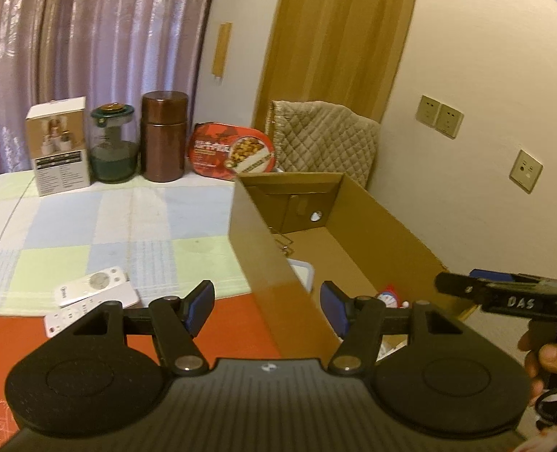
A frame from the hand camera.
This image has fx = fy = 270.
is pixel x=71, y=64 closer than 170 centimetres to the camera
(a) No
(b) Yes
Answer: (b) Yes
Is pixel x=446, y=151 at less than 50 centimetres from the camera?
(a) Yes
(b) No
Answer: (b) No
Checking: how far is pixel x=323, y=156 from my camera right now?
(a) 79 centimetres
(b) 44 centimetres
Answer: (a) 79 centimetres
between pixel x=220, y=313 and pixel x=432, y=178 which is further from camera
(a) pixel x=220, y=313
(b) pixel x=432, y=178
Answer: (b) pixel x=432, y=178
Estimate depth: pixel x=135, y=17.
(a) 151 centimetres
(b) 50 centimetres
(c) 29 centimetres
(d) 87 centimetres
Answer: (d) 87 centimetres
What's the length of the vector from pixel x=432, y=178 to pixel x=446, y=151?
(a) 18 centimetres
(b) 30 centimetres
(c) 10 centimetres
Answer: (c) 10 centimetres
